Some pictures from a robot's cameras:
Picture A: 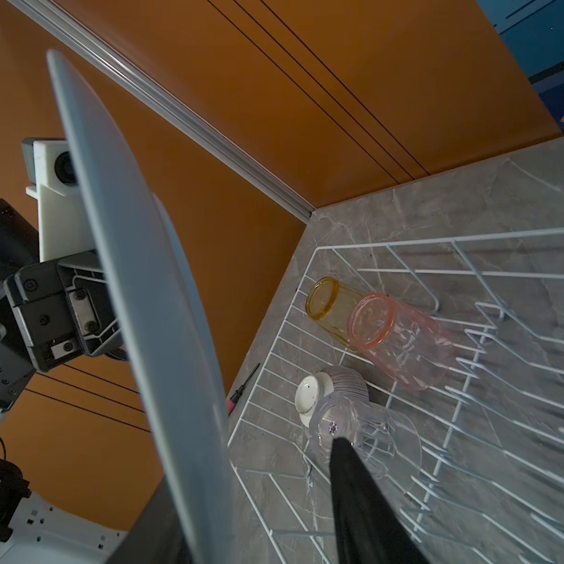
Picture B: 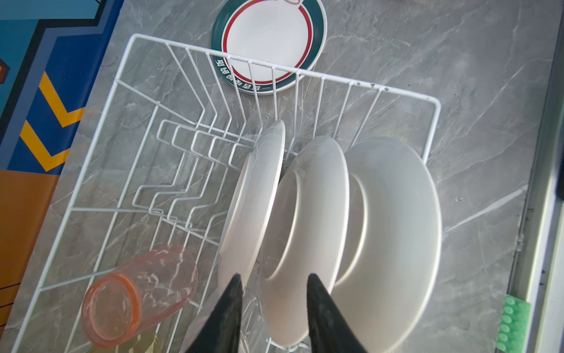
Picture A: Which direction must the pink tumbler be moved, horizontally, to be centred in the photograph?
left
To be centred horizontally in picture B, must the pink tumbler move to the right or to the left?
right
